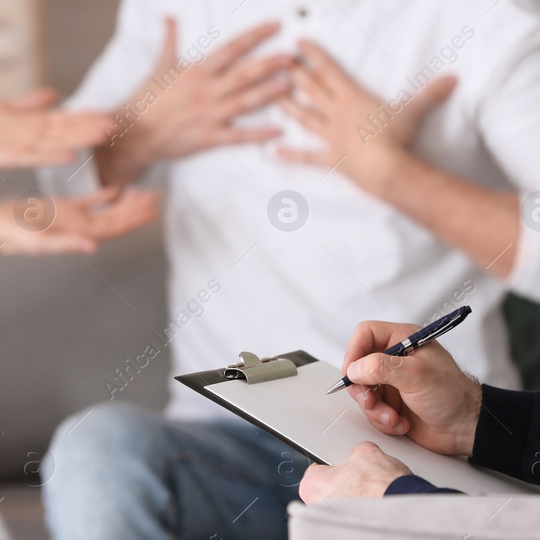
Do you know how wide the blue and silver pen seen at (417, 340) is, in millimetres? -> 10mm
what is distance of the clipboard to the camera
Give it in millimetres. -> 996mm
distance from the clipboard seen at (332, 421) to the blue and silver pen seen at (417, 340), in millimetres? -> 87mm
